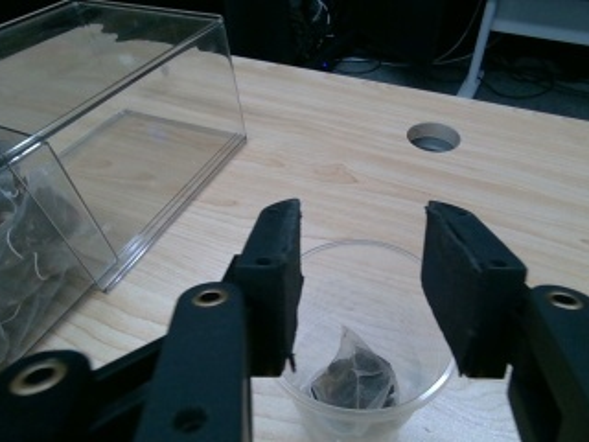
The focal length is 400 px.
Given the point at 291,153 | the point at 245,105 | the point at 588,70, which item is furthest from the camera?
the point at 588,70

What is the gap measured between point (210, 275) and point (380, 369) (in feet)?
0.452

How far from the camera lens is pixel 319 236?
292 millimetres

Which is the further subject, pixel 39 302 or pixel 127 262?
pixel 127 262

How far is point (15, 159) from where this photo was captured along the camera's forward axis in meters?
0.200

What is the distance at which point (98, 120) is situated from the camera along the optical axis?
0.233 meters

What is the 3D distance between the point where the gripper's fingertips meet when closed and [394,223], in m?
0.192

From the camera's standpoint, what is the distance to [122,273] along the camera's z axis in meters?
0.281

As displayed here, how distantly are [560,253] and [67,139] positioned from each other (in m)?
0.314

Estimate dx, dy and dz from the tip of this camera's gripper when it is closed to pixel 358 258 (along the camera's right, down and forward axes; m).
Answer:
(0.008, 0.009, 0.056)

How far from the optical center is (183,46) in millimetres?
275

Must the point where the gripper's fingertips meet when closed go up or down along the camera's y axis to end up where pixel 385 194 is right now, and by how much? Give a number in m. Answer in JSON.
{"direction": "up", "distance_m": 0.028}

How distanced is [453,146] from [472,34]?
1645 mm

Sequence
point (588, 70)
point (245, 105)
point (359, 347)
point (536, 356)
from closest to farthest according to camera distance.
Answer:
point (536, 356) → point (359, 347) → point (245, 105) → point (588, 70)

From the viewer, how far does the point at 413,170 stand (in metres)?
0.336

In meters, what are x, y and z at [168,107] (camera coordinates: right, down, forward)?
(-0.084, -0.077, 0.279)

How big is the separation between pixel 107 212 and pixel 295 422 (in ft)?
0.553

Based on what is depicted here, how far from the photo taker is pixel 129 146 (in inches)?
10.14

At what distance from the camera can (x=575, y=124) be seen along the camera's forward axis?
36.7 centimetres

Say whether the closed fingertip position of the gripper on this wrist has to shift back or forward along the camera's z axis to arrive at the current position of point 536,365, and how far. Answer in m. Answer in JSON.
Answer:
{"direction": "back", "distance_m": 0.047}

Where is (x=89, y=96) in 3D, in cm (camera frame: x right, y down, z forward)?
(-19.3, -11.8, 39.7)

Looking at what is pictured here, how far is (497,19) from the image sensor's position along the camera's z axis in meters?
1.474

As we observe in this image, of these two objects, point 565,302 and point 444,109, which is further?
point 444,109

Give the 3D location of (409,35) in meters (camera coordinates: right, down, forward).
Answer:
(0.451, -0.723, 1.520)

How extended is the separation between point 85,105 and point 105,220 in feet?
0.234

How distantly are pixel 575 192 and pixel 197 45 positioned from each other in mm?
312
